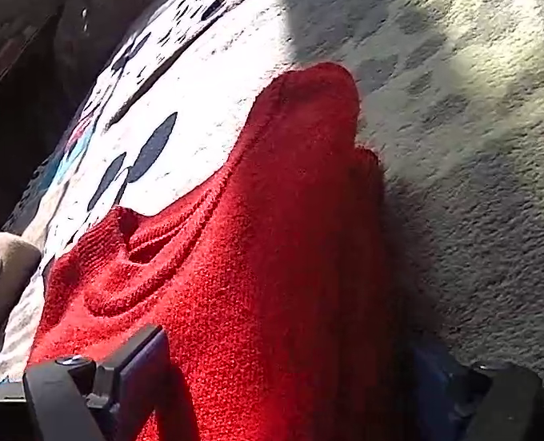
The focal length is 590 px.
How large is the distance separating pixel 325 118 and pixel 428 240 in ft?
0.147

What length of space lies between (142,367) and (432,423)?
5.8 centimetres

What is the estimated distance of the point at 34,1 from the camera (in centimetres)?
181.3

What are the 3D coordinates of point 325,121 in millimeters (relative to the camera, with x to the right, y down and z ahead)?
(15, -28, 166)

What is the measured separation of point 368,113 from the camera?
232 millimetres

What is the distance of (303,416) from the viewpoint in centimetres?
10.6

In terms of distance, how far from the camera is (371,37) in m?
0.269

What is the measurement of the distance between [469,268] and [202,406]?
0.243ft

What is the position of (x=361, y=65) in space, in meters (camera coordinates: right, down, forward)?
(0.040, -0.069, 0.260)

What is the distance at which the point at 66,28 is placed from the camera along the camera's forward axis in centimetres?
149.1

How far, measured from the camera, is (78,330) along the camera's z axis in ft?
0.725

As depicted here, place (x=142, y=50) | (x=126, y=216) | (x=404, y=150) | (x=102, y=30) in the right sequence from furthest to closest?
(x=102, y=30) → (x=142, y=50) → (x=126, y=216) → (x=404, y=150)

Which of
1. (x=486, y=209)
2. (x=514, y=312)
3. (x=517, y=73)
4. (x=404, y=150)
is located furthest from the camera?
(x=404, y=150)

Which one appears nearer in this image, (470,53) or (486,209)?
(486,209)

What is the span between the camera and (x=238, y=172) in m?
0.171

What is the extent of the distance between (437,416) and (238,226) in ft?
0.255

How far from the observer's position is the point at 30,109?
167.2 centimetres

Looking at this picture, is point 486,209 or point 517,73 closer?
point 486,209

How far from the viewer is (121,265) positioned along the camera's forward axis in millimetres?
231

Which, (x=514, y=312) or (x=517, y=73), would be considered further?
(x=517, y=73)

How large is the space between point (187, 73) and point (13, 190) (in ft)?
4.222

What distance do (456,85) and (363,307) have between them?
10.4 centimetres

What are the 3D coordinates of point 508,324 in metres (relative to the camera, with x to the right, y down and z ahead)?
(0.053, 0.024, 0.127)
